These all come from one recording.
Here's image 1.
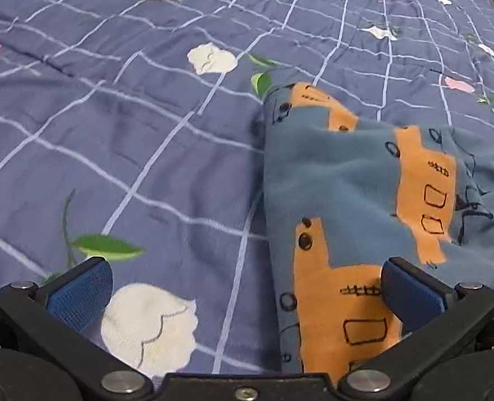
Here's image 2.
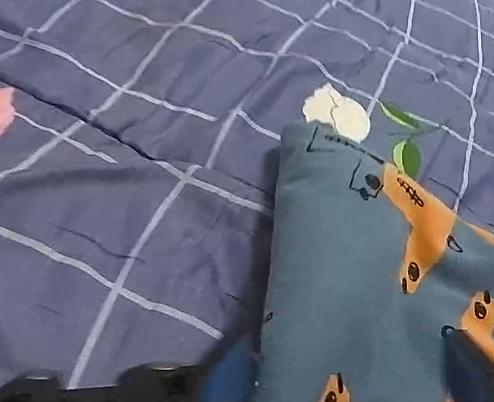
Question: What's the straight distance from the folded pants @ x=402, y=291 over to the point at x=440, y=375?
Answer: about 3.7 centimeters

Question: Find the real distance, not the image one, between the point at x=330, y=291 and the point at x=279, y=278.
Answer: about 1.8 centimeters

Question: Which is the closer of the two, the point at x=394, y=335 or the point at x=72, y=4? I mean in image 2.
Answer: the point at x=394, y=335

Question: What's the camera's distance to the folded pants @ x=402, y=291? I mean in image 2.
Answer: about 21.5 centimeters

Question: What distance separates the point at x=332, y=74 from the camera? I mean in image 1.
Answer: about 38.3 centimeters

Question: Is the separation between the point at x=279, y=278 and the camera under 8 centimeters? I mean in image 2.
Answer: no

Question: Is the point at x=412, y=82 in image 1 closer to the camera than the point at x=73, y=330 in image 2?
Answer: no

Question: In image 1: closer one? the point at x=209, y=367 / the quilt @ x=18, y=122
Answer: the point at x=209, y=367

